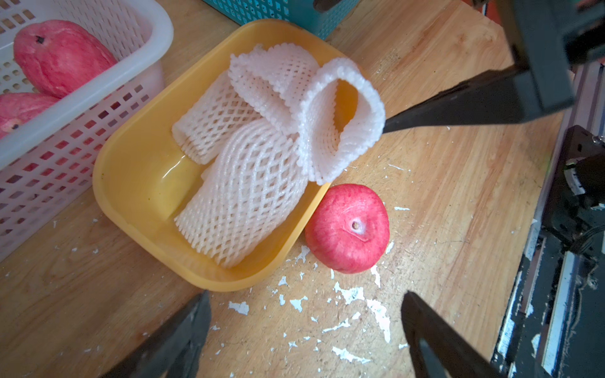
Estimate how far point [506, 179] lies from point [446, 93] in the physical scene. 26.3 cm
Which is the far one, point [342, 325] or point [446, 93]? Point [342, 325]
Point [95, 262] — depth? 19.2 cm
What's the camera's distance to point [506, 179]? 29.0 cm
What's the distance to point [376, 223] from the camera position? 17.1 cm
